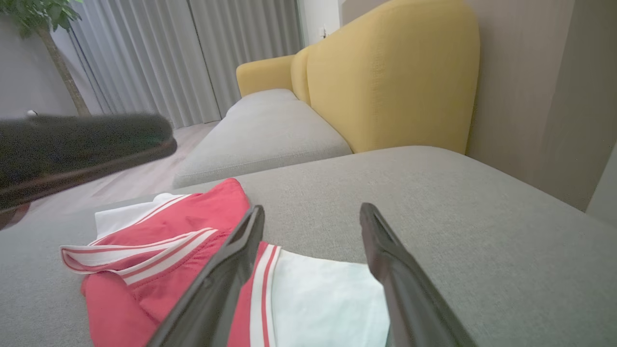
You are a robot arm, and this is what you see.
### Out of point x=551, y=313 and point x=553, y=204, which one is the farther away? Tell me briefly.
Farther: point x=553, y=204

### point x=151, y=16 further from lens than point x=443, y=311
yes

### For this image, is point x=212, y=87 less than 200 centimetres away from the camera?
no

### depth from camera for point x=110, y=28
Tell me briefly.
297.6 centimetres or so.

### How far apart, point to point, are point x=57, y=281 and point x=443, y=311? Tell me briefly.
Roughly 40.1 centimetres in a straight line.

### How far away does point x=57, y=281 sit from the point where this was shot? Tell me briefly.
26.8 centimetres or so.

